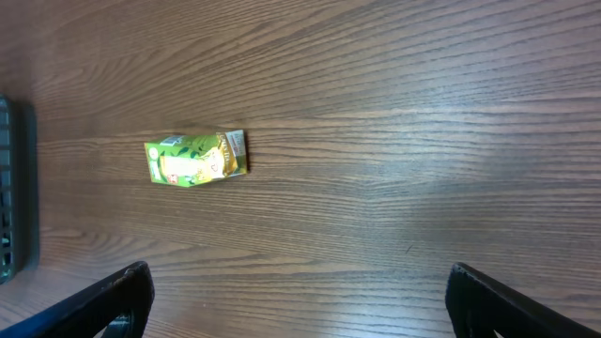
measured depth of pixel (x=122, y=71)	18.9 inches
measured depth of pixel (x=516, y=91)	10.4 inches
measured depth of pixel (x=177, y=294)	17.2 inches
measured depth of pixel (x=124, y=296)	3.2 inches
